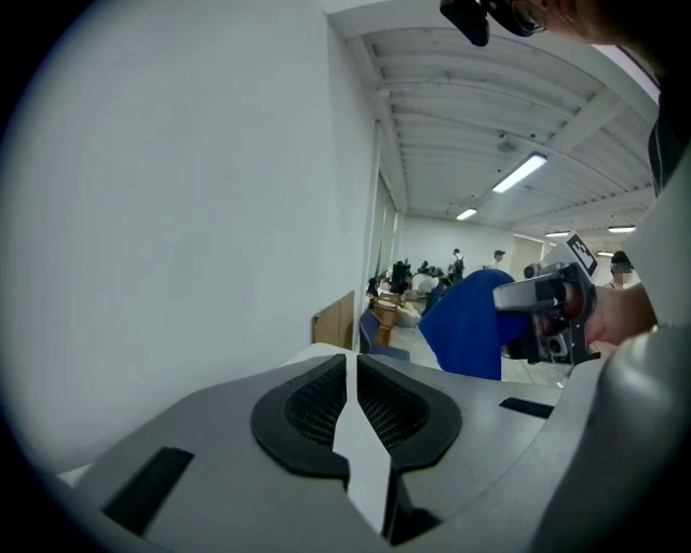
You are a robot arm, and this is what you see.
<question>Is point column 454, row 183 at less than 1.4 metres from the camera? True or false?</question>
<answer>False</answer>
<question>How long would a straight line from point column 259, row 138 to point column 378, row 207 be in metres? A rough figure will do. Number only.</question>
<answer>2.5</answer>
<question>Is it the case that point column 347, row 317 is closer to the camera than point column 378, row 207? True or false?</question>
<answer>True</answer>
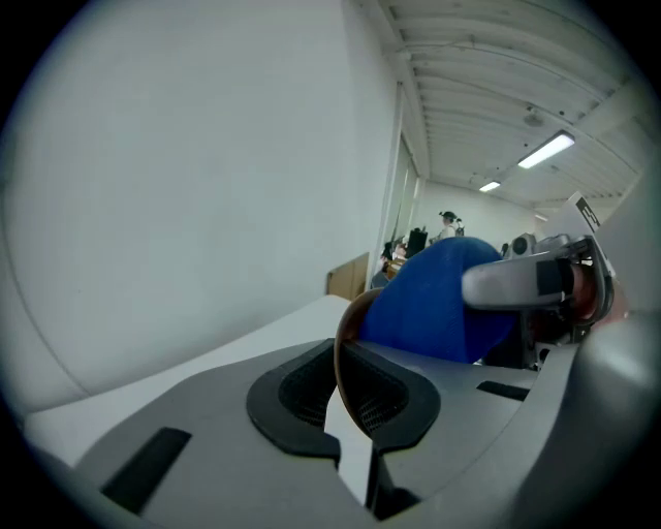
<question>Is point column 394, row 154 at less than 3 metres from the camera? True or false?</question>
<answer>True</answer>
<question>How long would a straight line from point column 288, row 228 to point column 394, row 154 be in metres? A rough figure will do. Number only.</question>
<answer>1.3</answer>
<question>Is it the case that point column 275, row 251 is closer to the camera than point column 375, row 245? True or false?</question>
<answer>True</answer>
